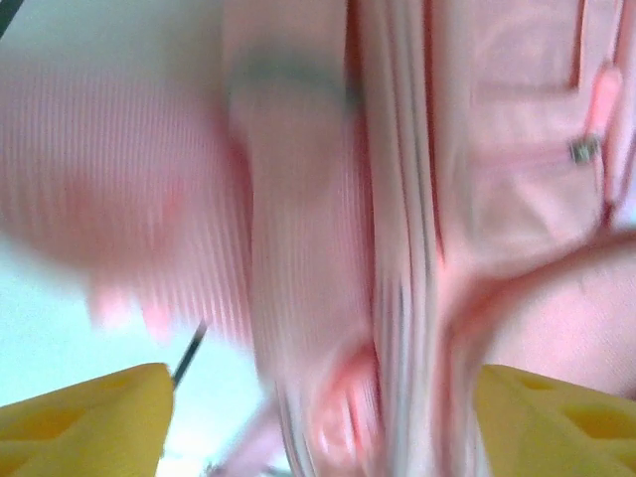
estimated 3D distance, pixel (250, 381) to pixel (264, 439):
1.3 inches
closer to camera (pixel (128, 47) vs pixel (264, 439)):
Pixel (128, 47)
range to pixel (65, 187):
5.0 inches
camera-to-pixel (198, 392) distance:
6.5 inches
